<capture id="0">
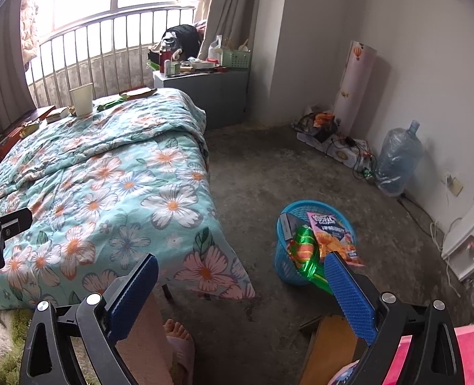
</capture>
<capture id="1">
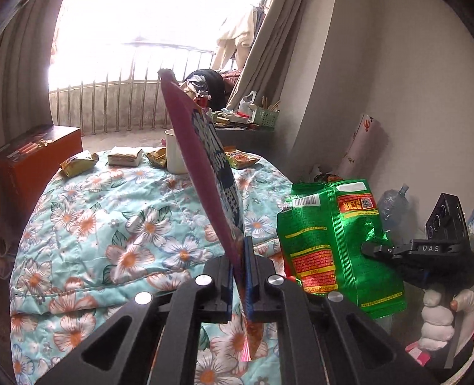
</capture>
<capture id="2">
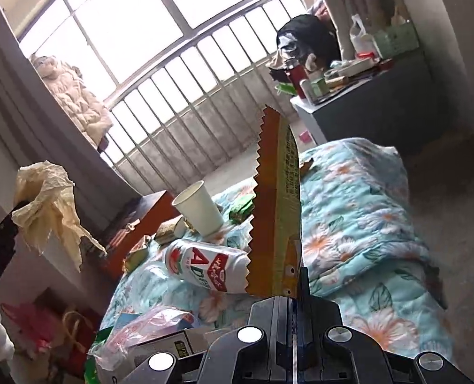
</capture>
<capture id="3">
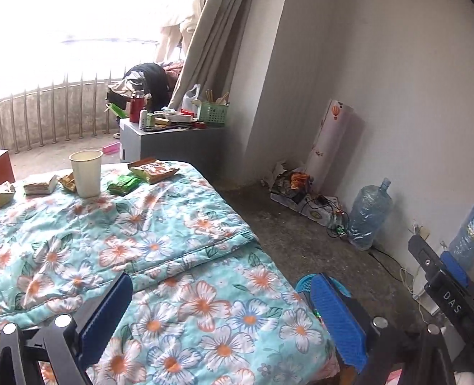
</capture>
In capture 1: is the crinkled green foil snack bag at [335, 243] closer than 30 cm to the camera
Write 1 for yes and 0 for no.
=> 1
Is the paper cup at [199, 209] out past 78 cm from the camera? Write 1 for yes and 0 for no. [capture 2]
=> 0
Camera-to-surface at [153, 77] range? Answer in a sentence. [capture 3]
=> The depth is 137.3 cm.
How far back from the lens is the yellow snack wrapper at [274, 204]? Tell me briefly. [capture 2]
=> About 10.1 cm.
